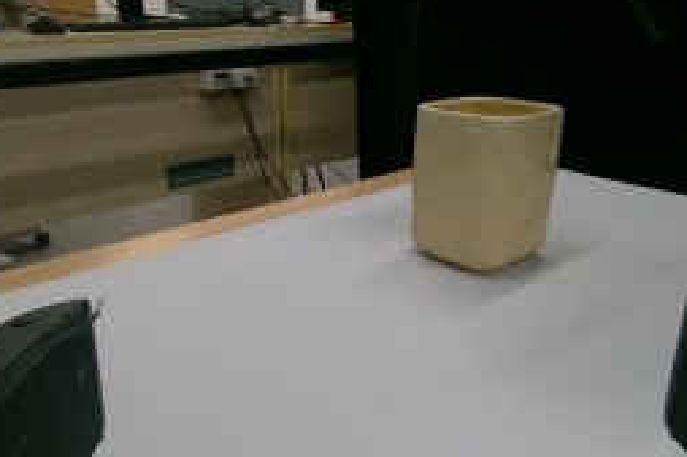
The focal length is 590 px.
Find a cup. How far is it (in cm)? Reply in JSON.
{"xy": [488, 139], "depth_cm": 37.7}
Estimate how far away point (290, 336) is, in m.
0.347
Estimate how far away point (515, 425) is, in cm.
26.9
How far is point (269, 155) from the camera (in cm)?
174.2
